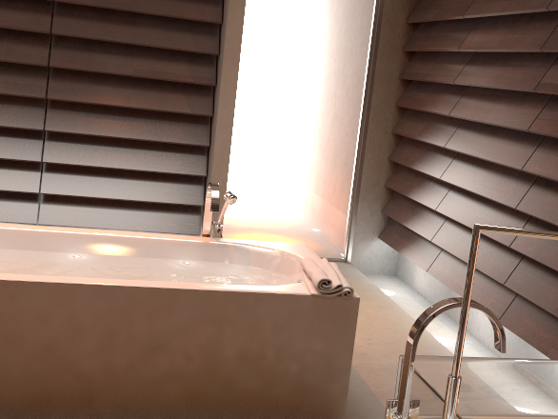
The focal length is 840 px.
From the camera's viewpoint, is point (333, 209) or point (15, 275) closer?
point (15, 275)

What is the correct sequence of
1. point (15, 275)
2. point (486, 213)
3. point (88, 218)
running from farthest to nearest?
point (88, 218), point (486, 213), point (15, 275)

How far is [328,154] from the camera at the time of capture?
5836 mm

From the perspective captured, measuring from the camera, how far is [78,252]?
3655mm

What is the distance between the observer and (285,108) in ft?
18.8

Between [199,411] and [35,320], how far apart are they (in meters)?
0.66

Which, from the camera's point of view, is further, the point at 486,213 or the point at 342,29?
the point at 342,29

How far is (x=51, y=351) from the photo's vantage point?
291cm

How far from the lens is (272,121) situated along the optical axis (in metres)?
5.72

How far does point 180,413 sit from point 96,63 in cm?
272

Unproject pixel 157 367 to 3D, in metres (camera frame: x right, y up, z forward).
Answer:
(-0.42, -0.55, 2.99)

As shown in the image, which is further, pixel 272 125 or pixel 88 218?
pixel 272 125

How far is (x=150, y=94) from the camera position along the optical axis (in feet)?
17.2

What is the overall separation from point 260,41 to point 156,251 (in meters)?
2.33

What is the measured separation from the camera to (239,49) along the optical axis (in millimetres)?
5062

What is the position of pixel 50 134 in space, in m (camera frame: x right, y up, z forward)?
(-1.37, 0.45, 5.20)

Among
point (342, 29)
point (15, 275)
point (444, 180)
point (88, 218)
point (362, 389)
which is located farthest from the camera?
point (342, 29)

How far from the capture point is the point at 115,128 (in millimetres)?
5204

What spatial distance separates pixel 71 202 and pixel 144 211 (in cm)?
44

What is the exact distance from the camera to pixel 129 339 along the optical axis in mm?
2953

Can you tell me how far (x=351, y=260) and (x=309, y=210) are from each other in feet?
1.55

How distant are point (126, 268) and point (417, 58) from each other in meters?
2.97

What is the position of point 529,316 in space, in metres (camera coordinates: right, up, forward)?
(1.17, -0.50, 3.89)
